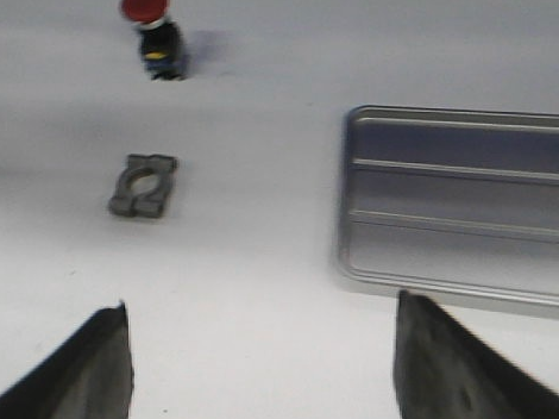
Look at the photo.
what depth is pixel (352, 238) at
Approx. 41.0 cm.
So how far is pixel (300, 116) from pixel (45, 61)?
Approx. 24.7 cm.
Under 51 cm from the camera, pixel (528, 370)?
Yes.
